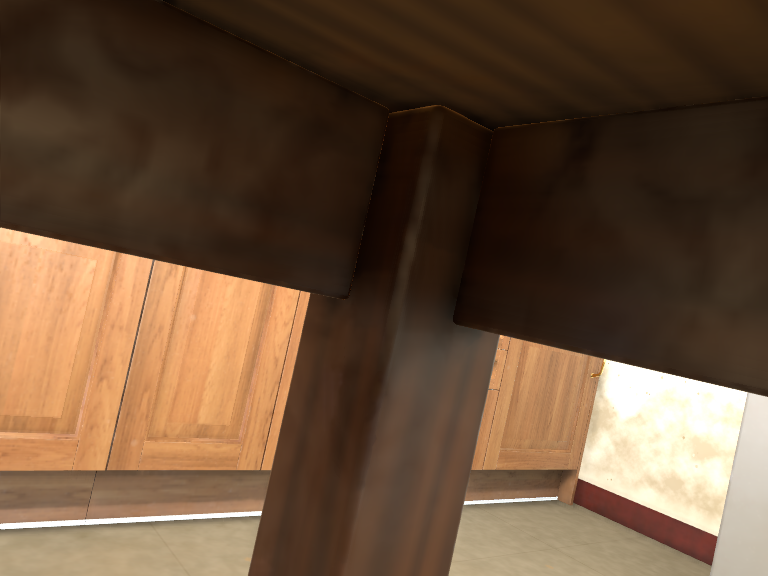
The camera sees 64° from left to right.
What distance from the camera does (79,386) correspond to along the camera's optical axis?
135.2cm

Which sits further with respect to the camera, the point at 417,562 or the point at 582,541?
the point at 582,541

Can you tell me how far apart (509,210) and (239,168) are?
0.284 ft

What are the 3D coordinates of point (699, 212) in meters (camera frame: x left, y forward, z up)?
(-0.078, 0.153, 0.019)

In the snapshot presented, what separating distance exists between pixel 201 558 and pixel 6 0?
147.4 cm

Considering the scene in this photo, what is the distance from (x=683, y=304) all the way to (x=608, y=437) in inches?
103.59

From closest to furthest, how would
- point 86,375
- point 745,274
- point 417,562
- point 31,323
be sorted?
point 745,274 → point 417,562 → point 31,323 → point 86,375

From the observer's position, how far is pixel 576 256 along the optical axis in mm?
178

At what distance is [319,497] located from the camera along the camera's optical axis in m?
0.210

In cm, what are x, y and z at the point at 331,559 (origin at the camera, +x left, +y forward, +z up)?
(1.7, 19.9, -8.8)

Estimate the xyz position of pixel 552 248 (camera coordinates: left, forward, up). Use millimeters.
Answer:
(-51, 185, 12)

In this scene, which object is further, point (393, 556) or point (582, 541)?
point (582, 541)

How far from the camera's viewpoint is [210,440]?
155.3 cm

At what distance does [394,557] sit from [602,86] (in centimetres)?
16.2

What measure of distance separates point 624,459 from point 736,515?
35.96 inches

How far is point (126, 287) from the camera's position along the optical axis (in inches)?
54.43

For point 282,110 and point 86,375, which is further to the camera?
point 86,375

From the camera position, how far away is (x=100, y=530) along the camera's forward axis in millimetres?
1437

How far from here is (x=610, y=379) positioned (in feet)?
8.534

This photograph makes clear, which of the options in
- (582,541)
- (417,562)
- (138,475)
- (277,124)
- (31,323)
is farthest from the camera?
(582,541)

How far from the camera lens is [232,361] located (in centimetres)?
156.2

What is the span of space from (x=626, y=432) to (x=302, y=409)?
255.3cm

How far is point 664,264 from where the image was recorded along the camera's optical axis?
157 mm
